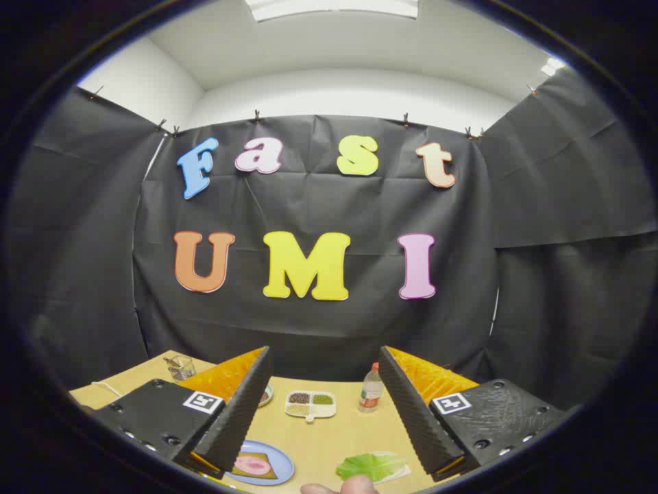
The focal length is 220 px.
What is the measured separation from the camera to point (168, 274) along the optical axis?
0.850 metres

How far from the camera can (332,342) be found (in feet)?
2.758

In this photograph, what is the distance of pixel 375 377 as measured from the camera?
0.493 metres

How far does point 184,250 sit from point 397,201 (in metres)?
1.014

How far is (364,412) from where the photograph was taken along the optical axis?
476 mm

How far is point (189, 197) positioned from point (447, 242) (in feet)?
4.118

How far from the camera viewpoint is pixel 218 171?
94.0 centimetres

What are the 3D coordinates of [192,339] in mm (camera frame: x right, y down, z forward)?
(-661, 500, 814)

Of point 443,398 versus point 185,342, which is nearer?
point 443,398

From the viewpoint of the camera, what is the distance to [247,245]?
90.7cm

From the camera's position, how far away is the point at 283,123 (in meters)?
0.964

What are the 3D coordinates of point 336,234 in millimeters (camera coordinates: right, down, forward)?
(32, -60, 904)

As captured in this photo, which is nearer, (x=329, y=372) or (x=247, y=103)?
(x=329, y=372)

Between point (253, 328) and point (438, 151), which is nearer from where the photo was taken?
point (253, 328)

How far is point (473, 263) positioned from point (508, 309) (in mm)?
323

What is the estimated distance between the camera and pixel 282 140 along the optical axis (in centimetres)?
96.1

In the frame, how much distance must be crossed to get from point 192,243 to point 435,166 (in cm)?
124.4
